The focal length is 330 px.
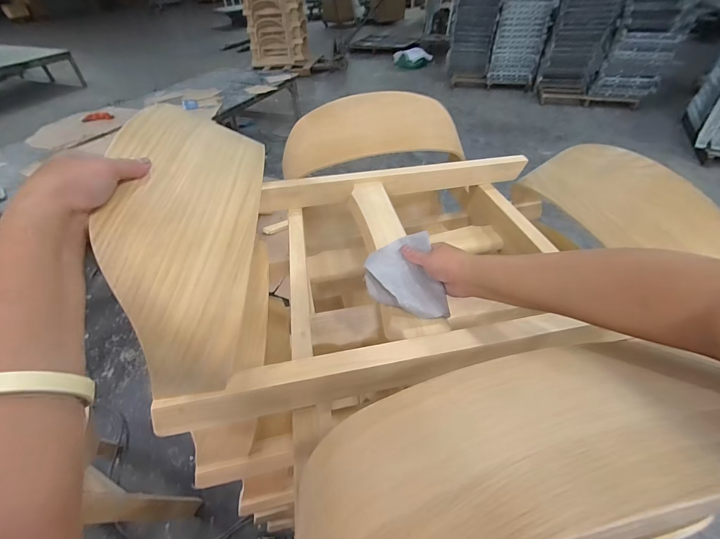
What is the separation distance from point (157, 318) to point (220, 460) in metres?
0.336

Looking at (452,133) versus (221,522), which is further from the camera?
(221,522)

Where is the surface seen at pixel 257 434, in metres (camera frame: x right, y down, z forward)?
(-0.196, 0.317, 0.626)

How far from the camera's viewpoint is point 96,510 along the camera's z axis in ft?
3.046

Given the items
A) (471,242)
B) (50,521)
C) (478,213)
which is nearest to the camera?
(50,521)

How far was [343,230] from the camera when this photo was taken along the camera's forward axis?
903 millimetres

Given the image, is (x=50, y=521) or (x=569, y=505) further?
(x=50, y=521)

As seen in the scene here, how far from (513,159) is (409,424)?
29.37 inches

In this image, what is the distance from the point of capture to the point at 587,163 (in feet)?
2.180

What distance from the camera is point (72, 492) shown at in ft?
0.682

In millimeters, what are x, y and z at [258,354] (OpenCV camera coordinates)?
(-164, 138, 530)

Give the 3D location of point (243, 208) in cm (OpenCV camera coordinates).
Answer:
(-14.0, -7.4, 39.2)

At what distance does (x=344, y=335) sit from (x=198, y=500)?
1204mm

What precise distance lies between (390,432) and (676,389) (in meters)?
0.211

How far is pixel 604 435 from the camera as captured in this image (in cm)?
20.2

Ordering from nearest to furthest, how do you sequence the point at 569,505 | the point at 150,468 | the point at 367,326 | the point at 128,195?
the point at 569,505 < the point at 128,195 < the point at 367,326 < the point at 150,468

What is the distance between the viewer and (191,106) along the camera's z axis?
2403 millimetres

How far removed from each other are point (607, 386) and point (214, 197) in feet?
1.368

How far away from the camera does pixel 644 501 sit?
0.521ft

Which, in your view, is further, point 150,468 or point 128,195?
point 150,468

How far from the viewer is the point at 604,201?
0.611 m

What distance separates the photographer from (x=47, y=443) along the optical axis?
19.9 cm

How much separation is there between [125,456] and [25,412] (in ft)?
5.329
